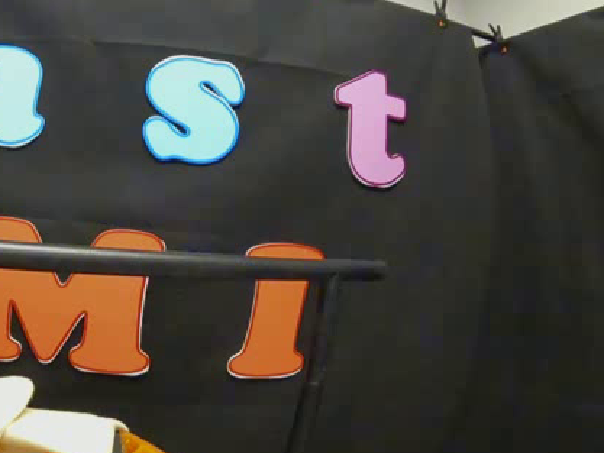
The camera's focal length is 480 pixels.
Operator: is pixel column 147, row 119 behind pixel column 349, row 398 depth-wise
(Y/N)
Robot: N.
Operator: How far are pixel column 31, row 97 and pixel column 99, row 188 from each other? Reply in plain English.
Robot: They're about 258 mm apart.
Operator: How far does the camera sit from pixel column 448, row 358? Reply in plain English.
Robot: Around 1146 mm.
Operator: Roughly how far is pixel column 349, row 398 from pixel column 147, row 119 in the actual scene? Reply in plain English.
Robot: roughly 825 mm
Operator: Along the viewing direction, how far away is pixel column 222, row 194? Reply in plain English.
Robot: About 895 mm from the camera.
